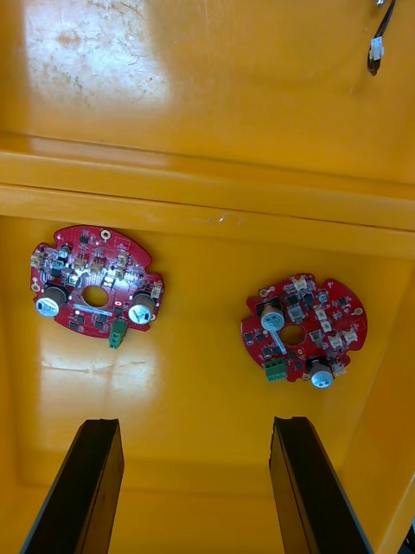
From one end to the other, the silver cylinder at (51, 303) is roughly 21mm.
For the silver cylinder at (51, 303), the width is 14mm.
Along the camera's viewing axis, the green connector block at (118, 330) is 246mm out.
